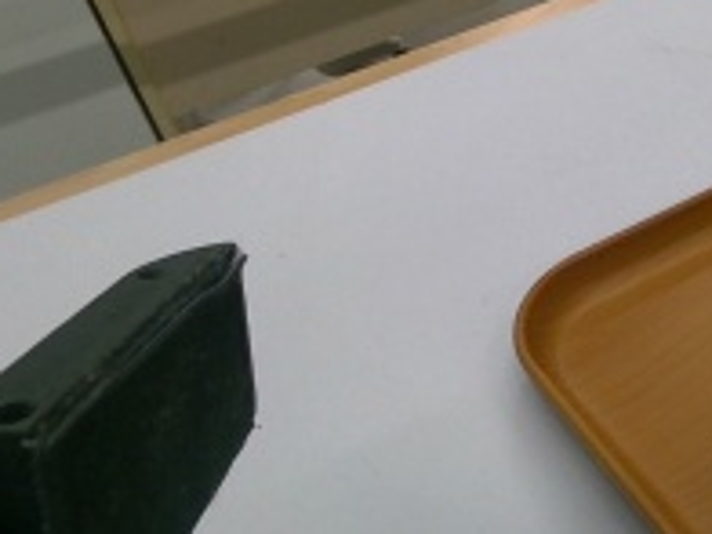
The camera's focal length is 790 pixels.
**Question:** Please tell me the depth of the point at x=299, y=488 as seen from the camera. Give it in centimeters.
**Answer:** 20.4

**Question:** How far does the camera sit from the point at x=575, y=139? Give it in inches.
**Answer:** 12.1

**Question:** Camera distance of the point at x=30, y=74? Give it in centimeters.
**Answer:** 130.7

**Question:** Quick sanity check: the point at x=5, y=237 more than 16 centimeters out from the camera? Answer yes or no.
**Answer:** yes

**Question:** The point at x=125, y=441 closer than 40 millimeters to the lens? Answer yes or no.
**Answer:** no

